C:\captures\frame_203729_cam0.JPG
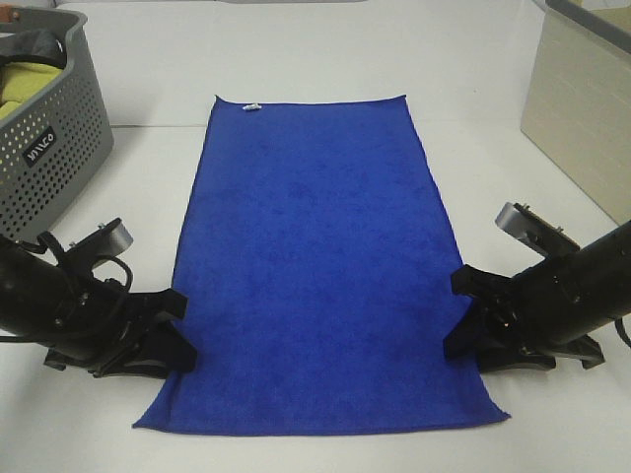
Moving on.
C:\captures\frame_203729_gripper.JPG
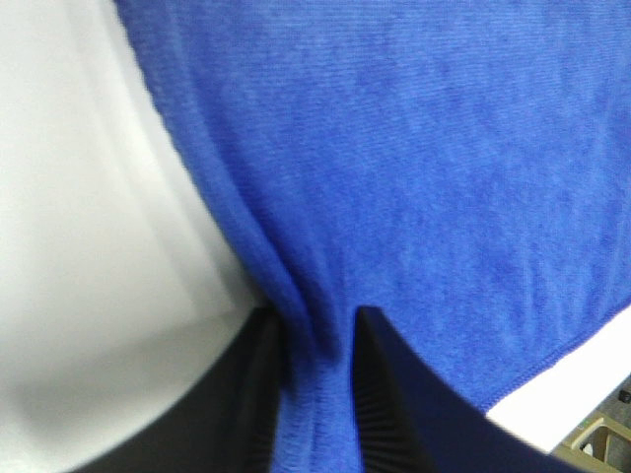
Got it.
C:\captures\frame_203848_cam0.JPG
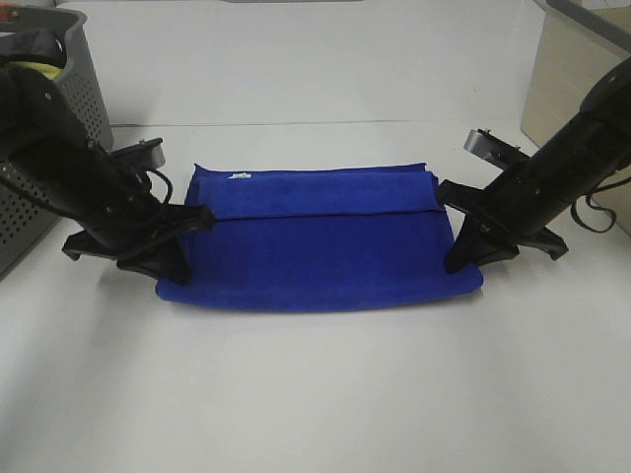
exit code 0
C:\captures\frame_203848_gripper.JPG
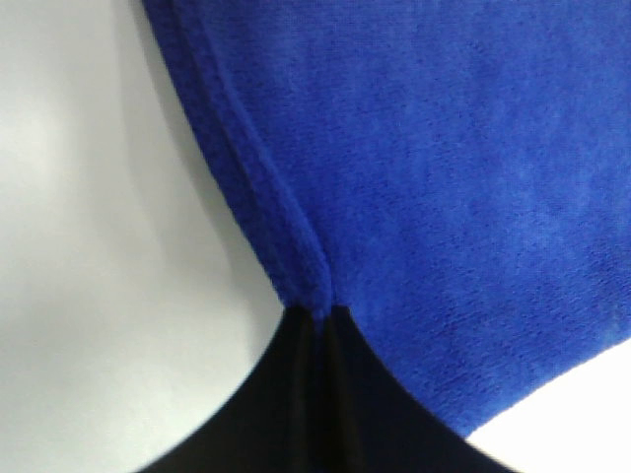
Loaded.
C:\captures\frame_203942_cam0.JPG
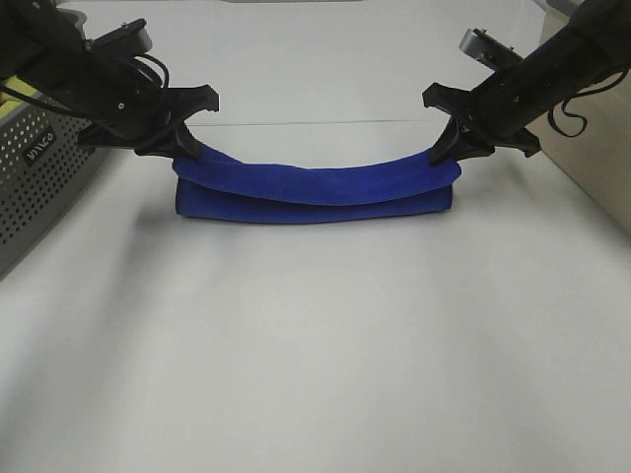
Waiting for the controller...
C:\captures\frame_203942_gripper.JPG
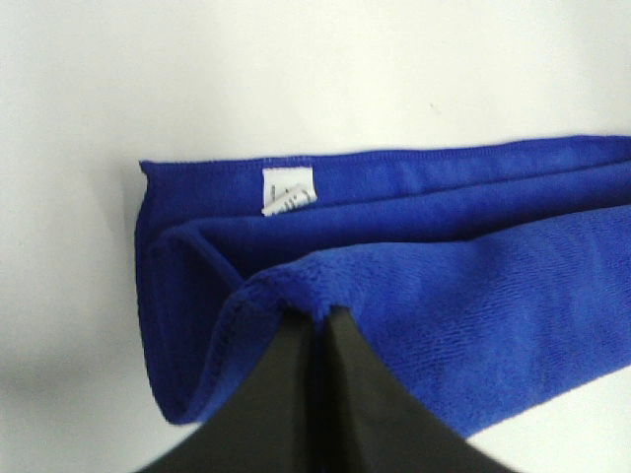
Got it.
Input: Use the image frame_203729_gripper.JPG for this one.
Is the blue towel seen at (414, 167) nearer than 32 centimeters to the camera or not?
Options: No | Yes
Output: Yes
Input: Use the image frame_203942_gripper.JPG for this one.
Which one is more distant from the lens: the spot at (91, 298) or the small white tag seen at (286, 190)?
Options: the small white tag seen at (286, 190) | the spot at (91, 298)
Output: the small white tag seen at (286, 190)
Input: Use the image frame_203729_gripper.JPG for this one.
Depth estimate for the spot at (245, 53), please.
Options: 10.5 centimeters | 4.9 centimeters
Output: 10.5 centimeters
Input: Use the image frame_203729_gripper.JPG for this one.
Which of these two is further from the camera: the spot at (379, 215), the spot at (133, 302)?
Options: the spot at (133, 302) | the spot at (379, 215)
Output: the spot at (379, 215)
